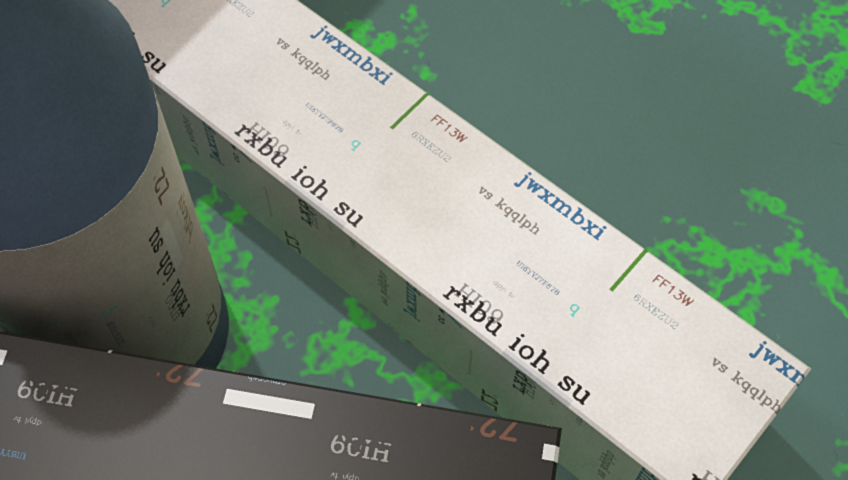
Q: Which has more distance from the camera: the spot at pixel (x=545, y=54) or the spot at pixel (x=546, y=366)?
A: the spot at pixel (x=545, y=54)
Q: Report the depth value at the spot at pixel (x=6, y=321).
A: ~25.2 centimeters
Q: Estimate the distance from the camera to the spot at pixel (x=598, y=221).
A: ~28.8 centimeters
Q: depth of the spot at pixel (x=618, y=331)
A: ~27.5 centimeters
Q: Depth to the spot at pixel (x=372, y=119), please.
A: ~30.2 centimeters
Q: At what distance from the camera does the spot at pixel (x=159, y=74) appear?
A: ~30.8 centimeters
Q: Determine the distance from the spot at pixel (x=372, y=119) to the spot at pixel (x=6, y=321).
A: ~10.2 centimeters
